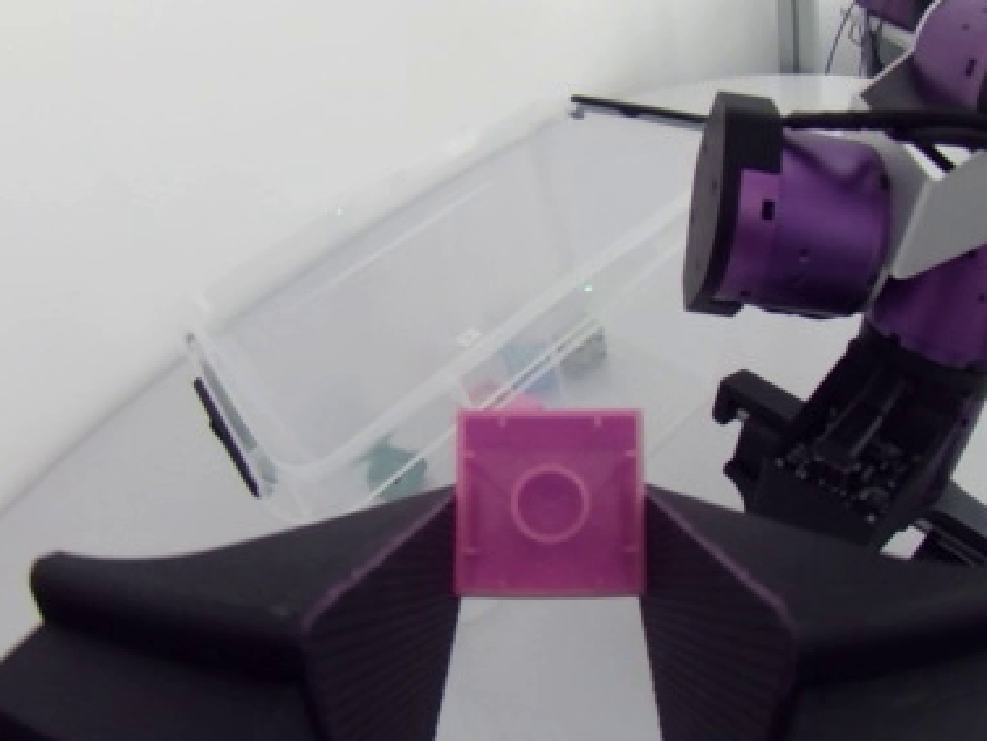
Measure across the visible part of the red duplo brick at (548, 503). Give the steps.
Real size: about 3.2 cm
Edge pixels: (548, 409), (548, 595)
Size in pixels = 595 - 409 = 186 px
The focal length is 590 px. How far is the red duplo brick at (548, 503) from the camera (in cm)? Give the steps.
Distance = focal length * real size / size in pixels = 590 * 3.2 / 186 = 10.2 cm
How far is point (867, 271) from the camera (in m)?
0.15
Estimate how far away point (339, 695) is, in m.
0.04
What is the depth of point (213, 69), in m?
0.48
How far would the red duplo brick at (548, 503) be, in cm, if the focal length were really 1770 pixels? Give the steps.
Distance = focal length * real size / size in pixels = 1770 * 3.2 / 186 = 30.5 cm
